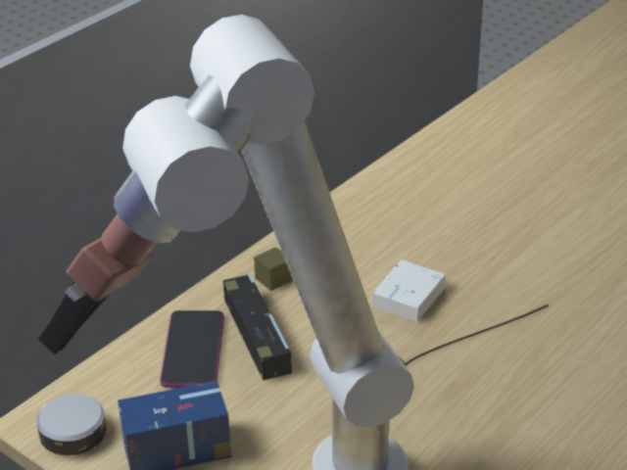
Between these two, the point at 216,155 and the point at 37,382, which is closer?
the point at 216,155

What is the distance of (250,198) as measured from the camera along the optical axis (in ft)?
8.28

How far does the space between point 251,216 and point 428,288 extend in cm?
73.0

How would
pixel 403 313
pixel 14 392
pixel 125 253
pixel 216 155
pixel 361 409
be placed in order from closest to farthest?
pixel 216 155, pixel 125 253, pixel 361 409, pixel 403 313, pixel 14 392

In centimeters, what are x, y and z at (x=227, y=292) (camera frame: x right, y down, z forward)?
(-12.1, 8.1, 187.4)

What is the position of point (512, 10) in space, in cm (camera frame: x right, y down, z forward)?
(68.0, -76.6, 452.6)

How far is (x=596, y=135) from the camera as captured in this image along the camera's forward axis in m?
2.27

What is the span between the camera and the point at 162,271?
2.40 meters

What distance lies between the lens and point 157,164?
45.53 inches

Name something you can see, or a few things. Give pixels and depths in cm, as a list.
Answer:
- block (271, 269): 190.6 cm

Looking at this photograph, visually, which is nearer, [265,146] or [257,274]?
[265,146]

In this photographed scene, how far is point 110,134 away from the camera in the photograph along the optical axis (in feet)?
7.07

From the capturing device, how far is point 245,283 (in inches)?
74.06

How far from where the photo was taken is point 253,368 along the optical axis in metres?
1.79

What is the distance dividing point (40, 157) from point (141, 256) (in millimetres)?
861

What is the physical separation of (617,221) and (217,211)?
1.03m

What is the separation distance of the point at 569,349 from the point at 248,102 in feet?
2.59

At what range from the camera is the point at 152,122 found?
119.2 centimetres
